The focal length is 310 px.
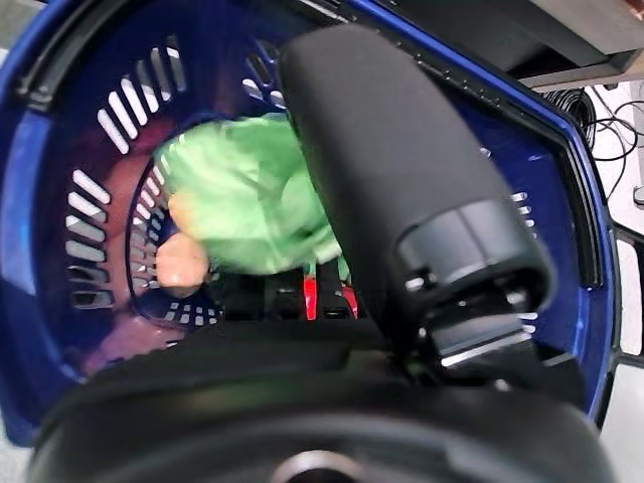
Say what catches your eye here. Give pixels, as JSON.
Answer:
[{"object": "bright green leafy vegetable", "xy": [247, 206]}]

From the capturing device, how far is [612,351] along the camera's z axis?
0.262 m
